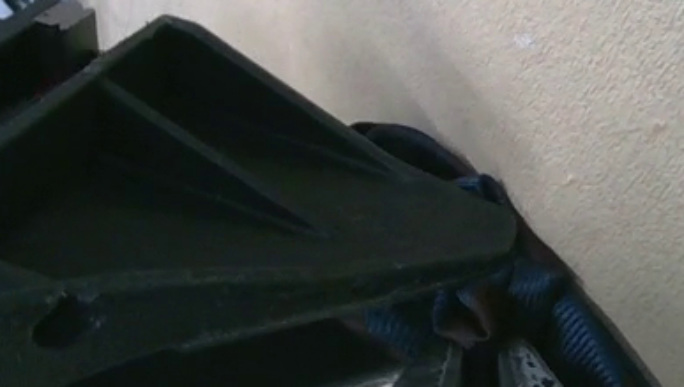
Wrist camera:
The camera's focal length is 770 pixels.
### Length of the straight line joining the point at (301, 242) and the point at (278, 204) (metres)? Just the number.
0.008

### Tell me whether the point at (440, 27) is closer to the camera than the point at (278, 204).
no

### In the actual world, the point at (276, 101) is how far from the point at (244, 368) (metres)? Just the number.
0.052

### Estimate how far from the lens the point at (545, 241) is. Answer in metres. Just the number.
0.148

### how far apart the point at (209, 227) and the point at (440, 27)
Answer in metres. Just the number.
0.065

### camera to the point at (301, 242) distance pls
Answer in metres. Just the number.
0.139

### quick q: the point at (244, 368) under 0.07 m from the cam?
no

### What's the distance from my viewpoint to the point at (276, 101) (metres)? Just the number.
0.154

